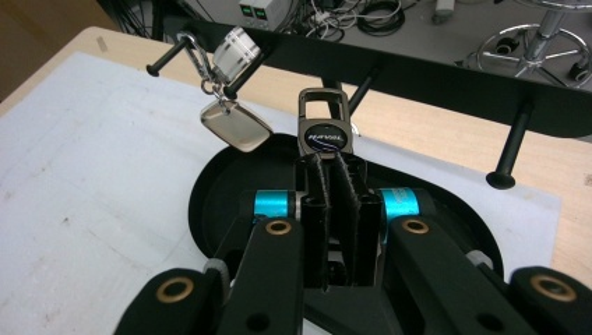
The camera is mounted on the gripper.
est. length of the shiny silver tag - 6.2 cm.
estimated width of the shiny silver tag - 3.5 cm.
